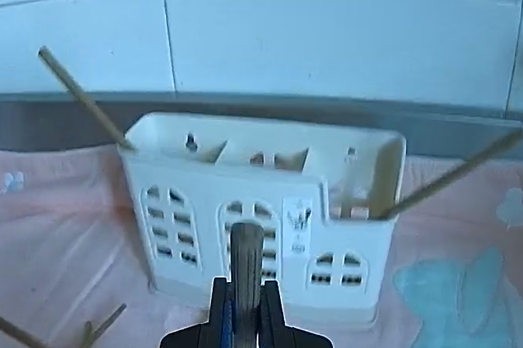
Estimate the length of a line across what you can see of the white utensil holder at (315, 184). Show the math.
Physical size ~ 18.7 cm
Edge pixels: (133, 207), (391, 233)
Apparent size = sqrt((391 - 133)**2 + (233 - 207)**2) = 259 px
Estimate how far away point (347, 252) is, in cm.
31.8
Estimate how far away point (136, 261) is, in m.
0.436
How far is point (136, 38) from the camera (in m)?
0.456
